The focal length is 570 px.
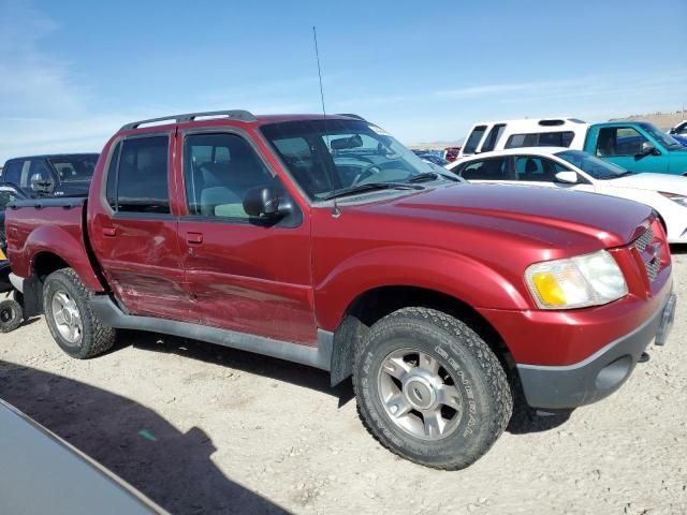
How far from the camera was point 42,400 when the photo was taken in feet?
14.0

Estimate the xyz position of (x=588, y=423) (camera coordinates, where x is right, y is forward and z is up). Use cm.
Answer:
(144, 336, -97)

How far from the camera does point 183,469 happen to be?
10.5 feet

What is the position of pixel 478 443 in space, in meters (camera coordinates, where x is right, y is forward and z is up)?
(0.66, 2.81, -0.91)

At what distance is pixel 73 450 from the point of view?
2002 millimetres

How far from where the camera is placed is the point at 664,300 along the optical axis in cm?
302

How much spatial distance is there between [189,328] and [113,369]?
118cm

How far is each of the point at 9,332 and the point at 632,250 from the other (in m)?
6.13

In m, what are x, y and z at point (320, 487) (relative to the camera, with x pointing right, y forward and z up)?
(-0.12, 2.94, -1.18)

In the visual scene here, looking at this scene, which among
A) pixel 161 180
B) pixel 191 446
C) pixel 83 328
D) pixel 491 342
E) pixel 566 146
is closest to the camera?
pixel 491 342

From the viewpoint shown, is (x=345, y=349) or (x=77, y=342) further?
(x=77, y=342)

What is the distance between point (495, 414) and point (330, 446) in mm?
1042

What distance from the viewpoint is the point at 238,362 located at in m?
4.72

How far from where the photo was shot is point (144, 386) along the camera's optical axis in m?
4.37

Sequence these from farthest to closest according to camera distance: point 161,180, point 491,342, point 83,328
1. point 83,328
2. point 161,180
3. point 491,342

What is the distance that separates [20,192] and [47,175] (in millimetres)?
572

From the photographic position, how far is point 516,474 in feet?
9.58

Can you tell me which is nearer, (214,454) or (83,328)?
(214,454)

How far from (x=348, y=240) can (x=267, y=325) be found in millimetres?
905

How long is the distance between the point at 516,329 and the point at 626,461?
1.05 meters

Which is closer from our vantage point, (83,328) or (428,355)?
(428,355)

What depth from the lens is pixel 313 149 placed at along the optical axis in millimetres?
3688

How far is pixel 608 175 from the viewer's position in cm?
812
